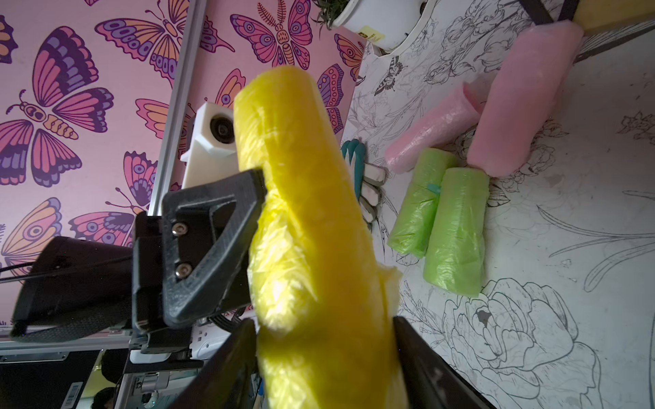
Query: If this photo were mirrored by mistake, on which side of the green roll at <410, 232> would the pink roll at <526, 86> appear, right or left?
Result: Left.
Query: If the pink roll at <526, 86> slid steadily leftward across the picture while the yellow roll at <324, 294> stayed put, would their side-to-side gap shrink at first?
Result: Yes.
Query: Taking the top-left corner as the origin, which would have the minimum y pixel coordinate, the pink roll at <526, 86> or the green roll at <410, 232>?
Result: The pink roll.
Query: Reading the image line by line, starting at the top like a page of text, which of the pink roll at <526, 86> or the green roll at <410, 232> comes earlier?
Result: The pink roll.
